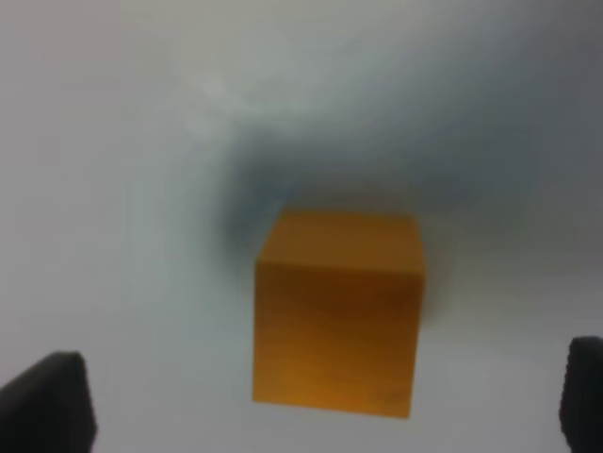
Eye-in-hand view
I'm wondering whether the orange cube is less wide than 3.6 in. Answer yes or no.
Yes.

